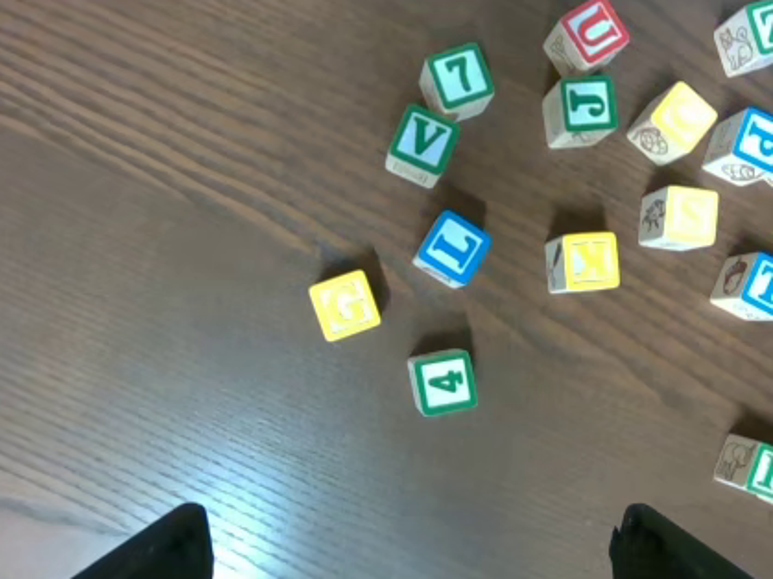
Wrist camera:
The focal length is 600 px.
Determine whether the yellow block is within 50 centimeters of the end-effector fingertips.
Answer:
yes
